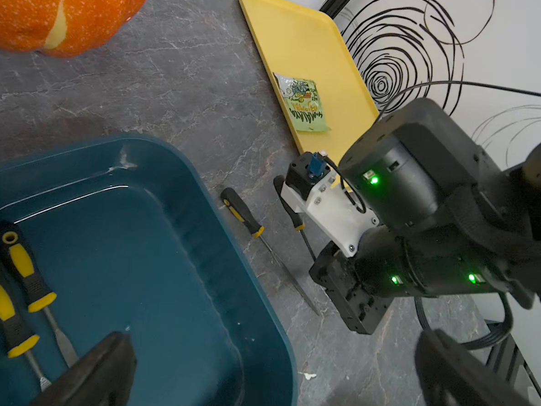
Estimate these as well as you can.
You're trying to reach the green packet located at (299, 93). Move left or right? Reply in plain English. In this image, the green packet located at (299, 93) sits on the gripper's right.
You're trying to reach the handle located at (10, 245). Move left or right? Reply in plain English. In this image, the handle located at (10, 245) sits on the gripper's left.
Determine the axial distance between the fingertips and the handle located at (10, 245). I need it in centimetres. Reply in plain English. The approach-axis offset between the TCP and the handle located at (10, 245) is 10.5 centimetres.
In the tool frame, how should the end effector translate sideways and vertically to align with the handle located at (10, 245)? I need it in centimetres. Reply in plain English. The sideways and vertical offset from the gripper's axis to the handle located at (10, 245) is 18.2 centimetres to the left and 5.1 centimetres down.
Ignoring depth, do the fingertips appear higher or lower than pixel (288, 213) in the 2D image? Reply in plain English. The fingertips are lower in the 2D image.
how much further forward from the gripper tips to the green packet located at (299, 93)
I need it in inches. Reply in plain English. The fingertips would draw level with the green packet located at (299, 93) after a forward move of 17.4 inches.
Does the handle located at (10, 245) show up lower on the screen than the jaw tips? No.
